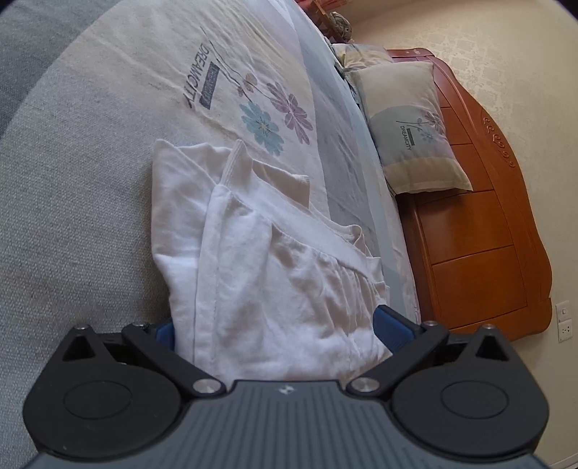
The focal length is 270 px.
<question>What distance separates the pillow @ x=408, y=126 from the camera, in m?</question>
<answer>approximately 0.874 m</answer>
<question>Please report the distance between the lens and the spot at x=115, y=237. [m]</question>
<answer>approximately 0.110 m</answer>
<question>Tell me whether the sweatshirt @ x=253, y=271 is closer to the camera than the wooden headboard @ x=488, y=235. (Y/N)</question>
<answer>Y</answer>
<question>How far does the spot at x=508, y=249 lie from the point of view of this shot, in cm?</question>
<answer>approximately 79.8 cm</answer>
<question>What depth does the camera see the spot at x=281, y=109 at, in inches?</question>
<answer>approximately 12.8 in</answer>
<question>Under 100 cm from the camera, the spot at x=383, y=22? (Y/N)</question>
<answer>N</answer>
